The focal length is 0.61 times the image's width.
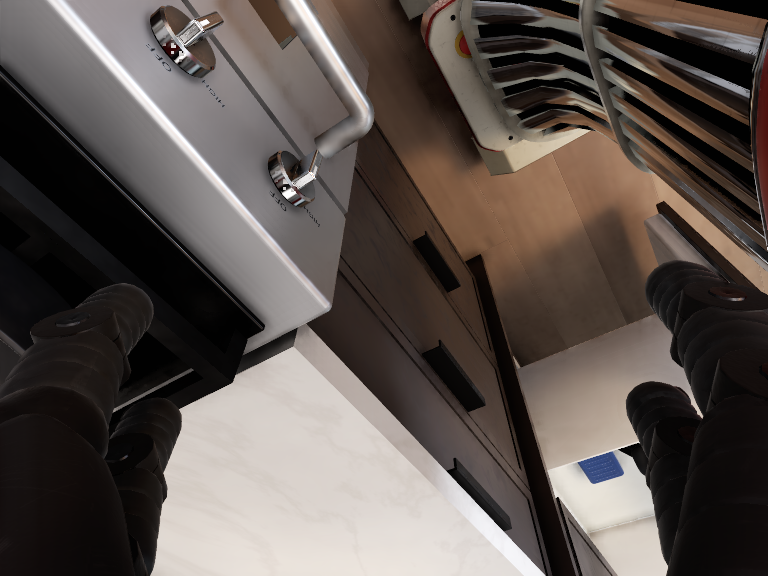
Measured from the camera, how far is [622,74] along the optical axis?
18.62 inches

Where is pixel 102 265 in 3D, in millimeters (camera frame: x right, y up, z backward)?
(-142, 11, -240)

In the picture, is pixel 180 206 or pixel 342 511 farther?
pixel 342 511

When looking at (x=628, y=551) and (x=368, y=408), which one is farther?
(x=628, y=551)

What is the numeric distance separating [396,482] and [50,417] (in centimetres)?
37.0

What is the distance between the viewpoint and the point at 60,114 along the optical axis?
0.773ft

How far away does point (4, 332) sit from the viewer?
0.196 meters

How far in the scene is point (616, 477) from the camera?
126.5 centimetres

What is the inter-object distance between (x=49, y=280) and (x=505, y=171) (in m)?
0.954

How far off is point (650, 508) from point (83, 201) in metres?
1.660

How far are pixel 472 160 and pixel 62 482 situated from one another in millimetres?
1198

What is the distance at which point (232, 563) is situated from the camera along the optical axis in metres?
0.494

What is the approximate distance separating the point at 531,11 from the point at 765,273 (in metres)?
1.191

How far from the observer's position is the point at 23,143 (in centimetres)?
23.8

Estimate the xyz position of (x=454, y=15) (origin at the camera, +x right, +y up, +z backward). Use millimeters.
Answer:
(117, 451, -785)

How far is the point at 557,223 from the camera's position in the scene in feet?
4.192

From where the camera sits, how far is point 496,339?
1063mm

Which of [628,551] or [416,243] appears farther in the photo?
[628,551]

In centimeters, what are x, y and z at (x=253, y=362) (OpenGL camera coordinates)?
(-9.0, -5.2, -32.8)

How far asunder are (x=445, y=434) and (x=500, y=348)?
20.36 inches

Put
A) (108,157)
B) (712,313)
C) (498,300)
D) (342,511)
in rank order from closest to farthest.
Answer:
(712,313)
(108,157)
(342,511)
(498,300)

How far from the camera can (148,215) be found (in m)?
0.263

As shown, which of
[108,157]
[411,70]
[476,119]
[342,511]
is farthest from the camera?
[411,70]
